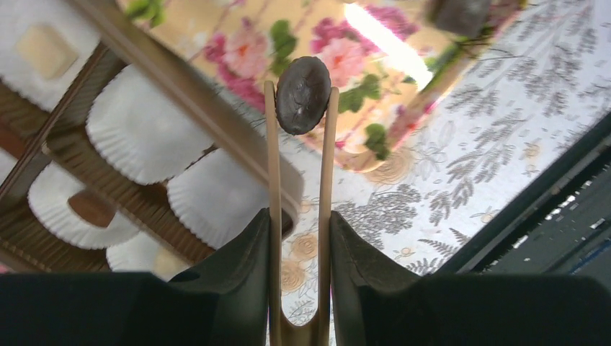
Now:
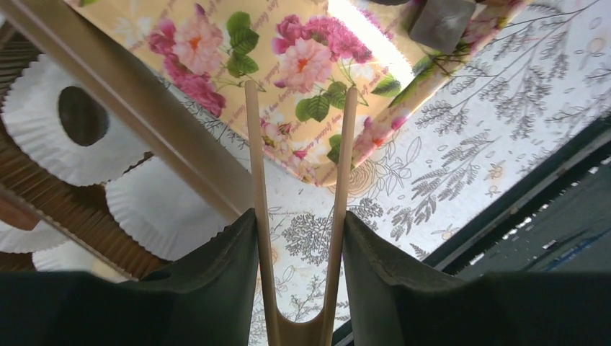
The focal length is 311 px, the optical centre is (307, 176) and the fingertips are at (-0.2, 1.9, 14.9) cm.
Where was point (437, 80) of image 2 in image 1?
[464, 64]
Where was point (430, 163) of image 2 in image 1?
[464, 146]
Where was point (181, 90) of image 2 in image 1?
[232, 92]
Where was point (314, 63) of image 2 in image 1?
[348, 59]
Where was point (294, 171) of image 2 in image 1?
[335, 160]
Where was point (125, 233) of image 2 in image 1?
[184, 227]
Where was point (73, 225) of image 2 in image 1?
[142, 218]
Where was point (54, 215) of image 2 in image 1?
[128, 209]
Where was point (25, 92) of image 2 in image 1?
[105, 105]
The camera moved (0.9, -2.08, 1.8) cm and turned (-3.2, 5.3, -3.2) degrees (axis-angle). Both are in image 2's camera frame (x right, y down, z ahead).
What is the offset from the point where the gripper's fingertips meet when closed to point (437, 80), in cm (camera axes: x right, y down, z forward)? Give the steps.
Same point in image 1: (464, 64)
Lens distortion: small
Corrected for the turn = (464, 64) rotated by (3.2, -5.3, 3.2) degrees = (438, 57)
Shift in y = 57 - 80 = -23 px
Pixels from centre = 57 - 176 = -119 px
Depth = (focal length * move down - pixels from centre * move ahead) / shift = (311 * (-2.08) - (-119) * 1.8) / (-23) = (-646.88 - (-214.2)) / (-23) = -432.68 / (-23) = 18.8 cm
Right of the camera ~ 8.0 cm
Down from the camera ~ -5.9 cm
Offset = (right, down, depth) - fingertips = (8.0, -5.9, 18.8) - (-0.2, 1.9, 14.9) = (8.2, -7.8, 3.9) cm
Between the fingers? no
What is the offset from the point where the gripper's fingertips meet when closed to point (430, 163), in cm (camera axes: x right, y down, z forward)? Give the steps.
Same point in image 1: (464, 146)
Lens distortion: small
Corrected for the turn = (464, 146) rotated by (3.2, -5.3, 3.2) degrees = (432, 138)
Shift in y = 138 - 163 = -25 px
Pixels from centre = 138 - 176 = -38 px
Depth = (focal length * move down - pixels from centre * move ahead) / shift = (311 * (-2.08) - (-38) * 1.8) / (-25) = (-646.88 - (-68.4)) / (-25) = -578.48 / (-25) = 23.1 cm
Right of the camera = (x - centre x) * depth / focal length = (430 - 307) * 23.1 / 311 = 9.1 cm
Down from the camera = (y - centre y) * depth / focal length = (163 - 176) * 23.1 / 311 = -1.0 cm
Offset = (right, down, depth) - fingertips = (9.1, -1.0, 23.1) - (-0.2, 1.9, 14.9) = (9.3, -2.9, 8.2) cm
Between the fingers? no
